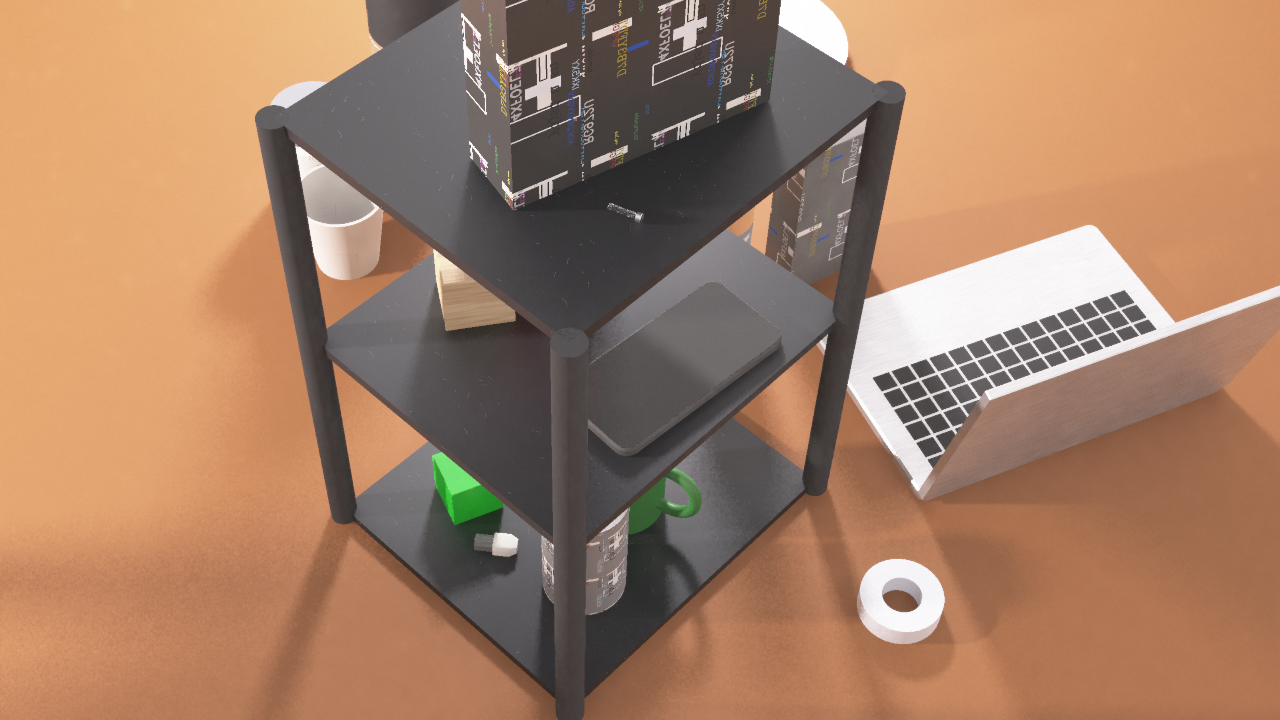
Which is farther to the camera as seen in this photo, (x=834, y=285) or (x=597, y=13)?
(x=834, y=285)

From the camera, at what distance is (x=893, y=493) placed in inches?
57.03

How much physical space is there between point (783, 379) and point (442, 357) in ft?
1.280

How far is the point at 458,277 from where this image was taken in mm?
1218

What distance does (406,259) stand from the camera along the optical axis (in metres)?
1.596

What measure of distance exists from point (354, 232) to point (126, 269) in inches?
8.94

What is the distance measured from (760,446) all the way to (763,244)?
0.241 metres

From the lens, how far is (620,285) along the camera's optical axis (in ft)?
3.275

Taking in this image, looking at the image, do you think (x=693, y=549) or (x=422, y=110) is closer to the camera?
(x=422, y=110)

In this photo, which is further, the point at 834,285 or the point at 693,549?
the point at 834,285

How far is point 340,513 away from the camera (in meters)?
1.400

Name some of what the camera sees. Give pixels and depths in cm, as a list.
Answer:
- bolt (627, 212): 102.9 cm

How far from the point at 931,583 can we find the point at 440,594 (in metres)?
0.388

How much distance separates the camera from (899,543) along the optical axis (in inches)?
55.81

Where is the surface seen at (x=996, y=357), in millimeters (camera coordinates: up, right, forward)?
(2, 314, 1529)

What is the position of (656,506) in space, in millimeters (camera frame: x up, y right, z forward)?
(-118, 13, 1397)

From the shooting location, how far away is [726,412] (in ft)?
3.984

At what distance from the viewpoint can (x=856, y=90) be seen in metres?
1.109
